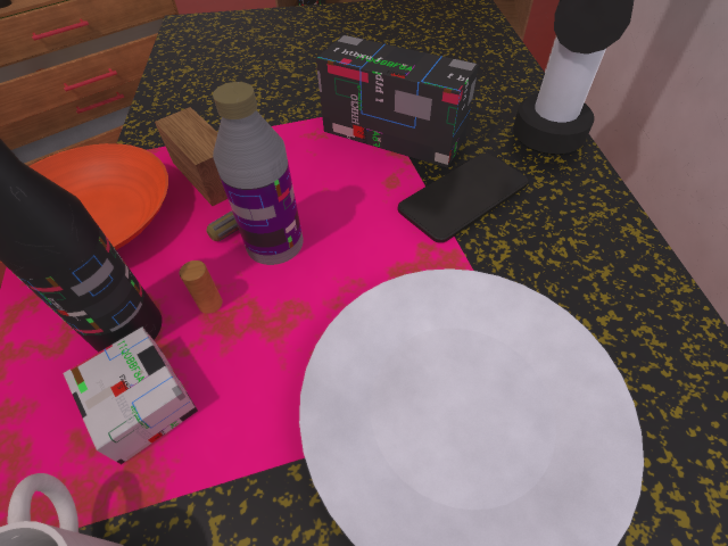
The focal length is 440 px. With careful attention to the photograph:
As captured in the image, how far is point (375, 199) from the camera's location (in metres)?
0.495

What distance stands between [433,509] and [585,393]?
14.7cm

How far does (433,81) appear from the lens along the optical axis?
0.462 metres

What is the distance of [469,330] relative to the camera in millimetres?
385

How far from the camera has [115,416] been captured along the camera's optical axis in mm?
311

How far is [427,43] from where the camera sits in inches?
28.29

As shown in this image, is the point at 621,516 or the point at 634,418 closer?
the point at 621,516

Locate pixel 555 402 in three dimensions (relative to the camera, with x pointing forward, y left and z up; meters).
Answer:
(0.343, -0.150, -0.101)

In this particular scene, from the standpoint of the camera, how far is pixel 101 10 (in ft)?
4.366

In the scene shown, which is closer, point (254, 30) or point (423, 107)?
point (423, 107)

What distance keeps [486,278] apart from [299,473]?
0.226 meters

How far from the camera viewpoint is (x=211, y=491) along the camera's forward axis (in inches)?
12.38

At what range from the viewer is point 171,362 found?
37.7cm

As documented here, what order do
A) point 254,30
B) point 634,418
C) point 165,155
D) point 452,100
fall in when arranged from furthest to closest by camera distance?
point 254,30 > point 165,155 > point 452,100 > point 634,418

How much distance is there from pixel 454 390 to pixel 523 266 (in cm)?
15.4

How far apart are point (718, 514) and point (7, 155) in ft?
1.649

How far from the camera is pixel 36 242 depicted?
27.1 centimetres

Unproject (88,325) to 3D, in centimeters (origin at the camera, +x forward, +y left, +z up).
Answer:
(33.7, 21.2, -4.1)

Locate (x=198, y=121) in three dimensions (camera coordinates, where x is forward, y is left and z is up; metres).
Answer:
(0.496, 0.187, 0.171)

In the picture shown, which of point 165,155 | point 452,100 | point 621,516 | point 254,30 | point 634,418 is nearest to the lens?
point 621,516

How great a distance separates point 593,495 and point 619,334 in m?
0.148

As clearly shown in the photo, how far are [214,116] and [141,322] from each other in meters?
0.348
